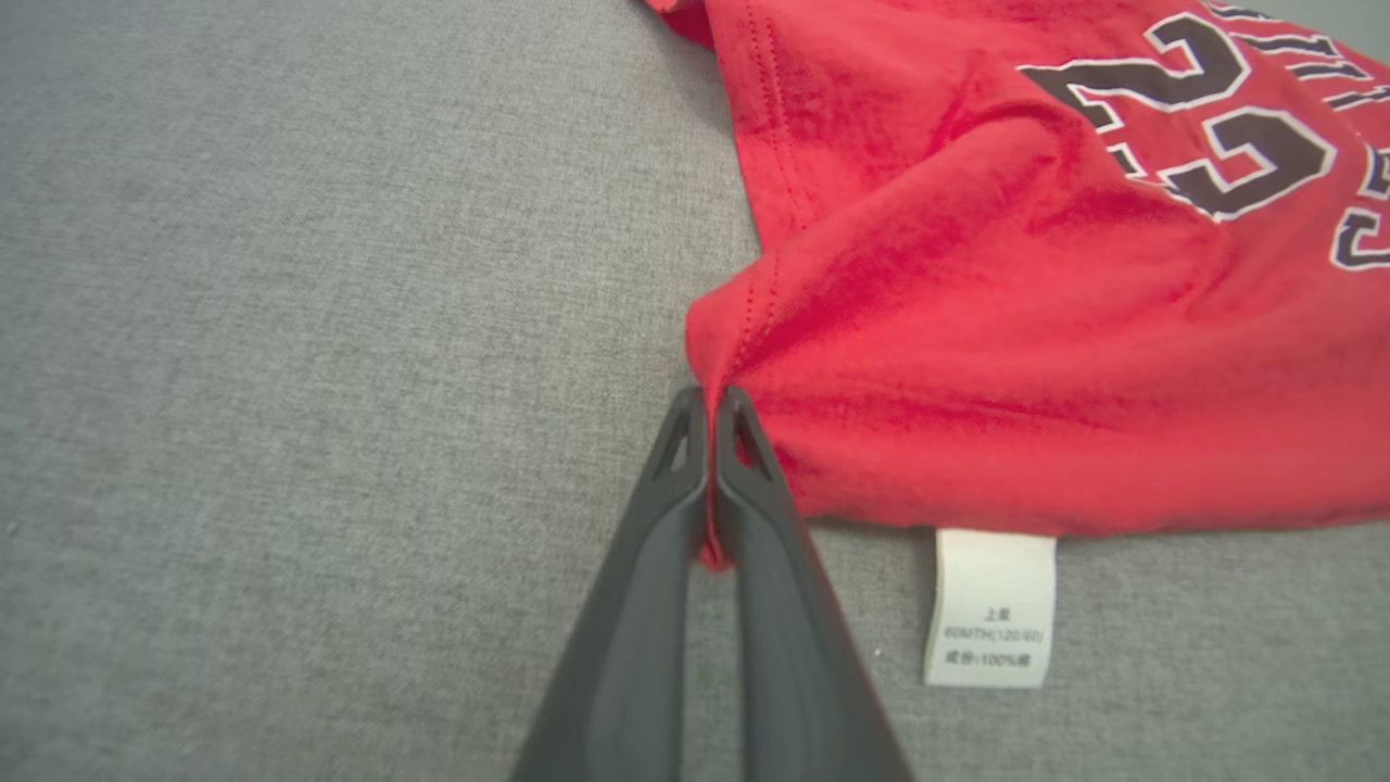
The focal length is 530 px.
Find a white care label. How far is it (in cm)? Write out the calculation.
Pixel: (989, 607)
Edge pixels: (985, 688), (998, 533)
Span in the image = √((998 − 985)² + (688 − 533)²) = 156 px
Real span ≈ 3.2 cm
Distance from the camera = focal length × real span ÷ span in the image = 530 × 3.2 ÷ 156 = 10.9 cm
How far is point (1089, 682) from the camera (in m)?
0.106
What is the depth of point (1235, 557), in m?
0.122
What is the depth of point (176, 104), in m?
0.150
